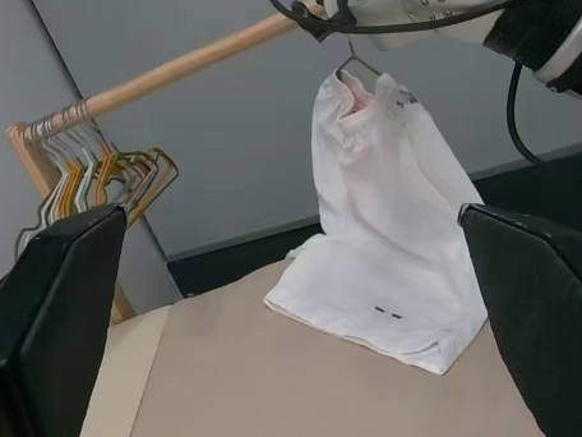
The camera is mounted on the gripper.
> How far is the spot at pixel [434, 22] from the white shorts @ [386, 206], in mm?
I'd say 309 millimetres.
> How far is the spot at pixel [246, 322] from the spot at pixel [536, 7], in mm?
I'd say 445 millimetres.
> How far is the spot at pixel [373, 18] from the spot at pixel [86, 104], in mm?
I'd say 433 millimetres.
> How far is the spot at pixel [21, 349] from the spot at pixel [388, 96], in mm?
I'd say 545 millimetres.
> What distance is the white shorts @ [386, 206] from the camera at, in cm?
It's roughly 61.7 centimetres from the lens.
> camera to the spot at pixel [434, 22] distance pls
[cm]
I'd say 33.0 centimetres.
